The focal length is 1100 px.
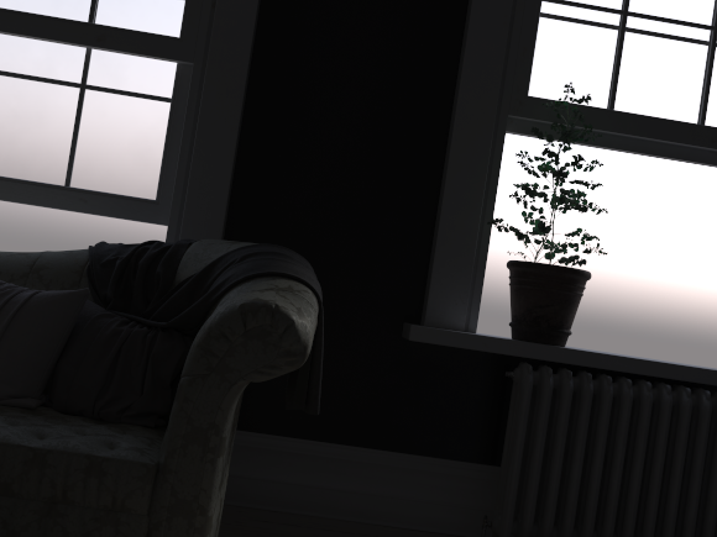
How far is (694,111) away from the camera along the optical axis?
4.97 m

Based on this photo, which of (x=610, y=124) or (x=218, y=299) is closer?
(x=218, y=299)

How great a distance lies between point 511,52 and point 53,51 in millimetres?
2026

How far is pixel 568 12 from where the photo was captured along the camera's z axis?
4.94 metres

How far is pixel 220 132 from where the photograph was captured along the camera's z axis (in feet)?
15.7

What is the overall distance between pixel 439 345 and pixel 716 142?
5.11ft

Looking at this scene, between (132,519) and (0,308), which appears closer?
(132,519)

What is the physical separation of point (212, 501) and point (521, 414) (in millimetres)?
1751

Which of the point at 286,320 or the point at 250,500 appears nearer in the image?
the point at 286,320

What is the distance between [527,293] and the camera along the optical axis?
4.71 m

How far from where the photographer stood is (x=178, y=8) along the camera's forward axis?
483cm

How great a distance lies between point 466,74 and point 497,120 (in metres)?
0.25

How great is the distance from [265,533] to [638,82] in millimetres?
2585

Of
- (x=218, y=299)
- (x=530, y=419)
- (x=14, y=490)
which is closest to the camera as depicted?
(x=14, y=490)

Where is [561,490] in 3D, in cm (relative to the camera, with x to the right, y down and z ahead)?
(89, 97, 478)

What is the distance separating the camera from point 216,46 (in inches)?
188

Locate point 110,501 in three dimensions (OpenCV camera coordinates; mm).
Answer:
(-725, 684, 3224)

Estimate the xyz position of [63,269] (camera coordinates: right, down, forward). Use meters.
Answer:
(-1.13, 0.00, 4.22)

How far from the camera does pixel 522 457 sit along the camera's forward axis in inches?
181

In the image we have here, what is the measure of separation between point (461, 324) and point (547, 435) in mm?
613

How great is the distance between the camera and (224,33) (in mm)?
4791

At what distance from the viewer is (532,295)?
4702 millimetres

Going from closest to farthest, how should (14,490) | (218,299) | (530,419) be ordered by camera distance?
(14,490) < (218,299) < (530,419)
